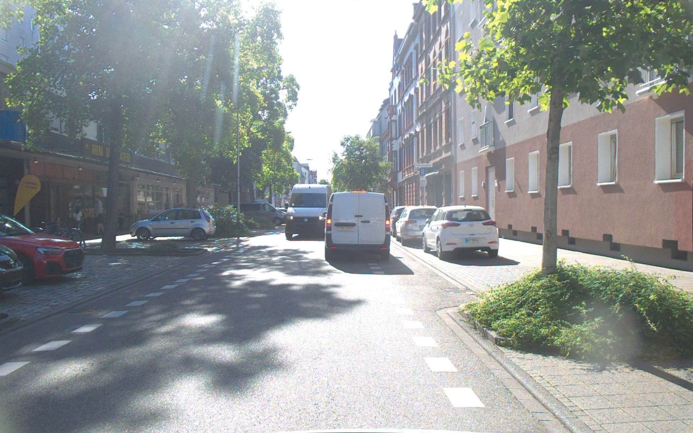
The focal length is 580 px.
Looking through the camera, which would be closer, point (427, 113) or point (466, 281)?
point (466, 281)

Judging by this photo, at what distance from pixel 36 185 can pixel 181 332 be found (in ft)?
65.6

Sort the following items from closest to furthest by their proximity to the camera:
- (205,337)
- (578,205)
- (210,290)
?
(205,337) → (210,290) → (578,205)

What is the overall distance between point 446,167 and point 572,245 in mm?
19388

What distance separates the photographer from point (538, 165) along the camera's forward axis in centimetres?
2146

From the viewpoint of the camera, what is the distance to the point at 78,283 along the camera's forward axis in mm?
12336

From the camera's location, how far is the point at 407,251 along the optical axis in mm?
20539

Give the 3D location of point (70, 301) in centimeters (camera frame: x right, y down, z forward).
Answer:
(-488, 146, 1009)

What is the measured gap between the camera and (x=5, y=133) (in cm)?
2070

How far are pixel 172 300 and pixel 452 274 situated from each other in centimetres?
640

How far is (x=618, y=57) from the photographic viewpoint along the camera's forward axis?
20.3ft

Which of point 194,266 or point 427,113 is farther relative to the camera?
point 427,113

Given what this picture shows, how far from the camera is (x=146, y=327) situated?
775cm

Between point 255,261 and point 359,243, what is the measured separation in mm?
3057

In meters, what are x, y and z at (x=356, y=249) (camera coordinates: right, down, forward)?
(0.12, 0.96, 16.04)

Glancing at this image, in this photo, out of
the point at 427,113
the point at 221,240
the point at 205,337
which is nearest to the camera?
the point at 205,337

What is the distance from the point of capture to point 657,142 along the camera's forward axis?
13.2 metres

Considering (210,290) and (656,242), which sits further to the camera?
(656,242)

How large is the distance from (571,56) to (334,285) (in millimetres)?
6428

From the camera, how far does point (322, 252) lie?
19468 mm

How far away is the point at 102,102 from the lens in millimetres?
19376

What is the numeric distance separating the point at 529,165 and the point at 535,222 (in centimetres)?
208

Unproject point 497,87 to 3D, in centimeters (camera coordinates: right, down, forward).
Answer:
(197, -162, 787)
